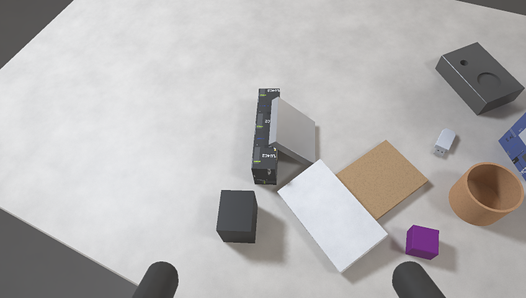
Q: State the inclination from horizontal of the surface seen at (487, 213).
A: 89 deg.
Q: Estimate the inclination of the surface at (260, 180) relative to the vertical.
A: 0 deg.
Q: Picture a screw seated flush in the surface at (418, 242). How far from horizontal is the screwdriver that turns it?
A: 90 deg.
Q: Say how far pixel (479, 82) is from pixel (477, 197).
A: 7 in.
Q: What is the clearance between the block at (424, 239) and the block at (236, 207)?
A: 7 in.
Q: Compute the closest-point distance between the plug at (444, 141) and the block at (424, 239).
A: 5 in.
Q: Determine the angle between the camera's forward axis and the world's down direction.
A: 30 deg.
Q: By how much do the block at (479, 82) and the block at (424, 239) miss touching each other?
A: 8 in.
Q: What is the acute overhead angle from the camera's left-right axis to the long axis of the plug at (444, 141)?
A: 56 deg.
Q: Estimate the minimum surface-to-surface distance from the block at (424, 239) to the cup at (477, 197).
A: 2 in.
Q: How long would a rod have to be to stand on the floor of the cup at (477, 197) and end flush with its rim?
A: 2 in.
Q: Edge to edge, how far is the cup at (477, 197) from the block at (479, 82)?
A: 4 in.
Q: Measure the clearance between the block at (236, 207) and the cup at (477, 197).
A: 10 in.
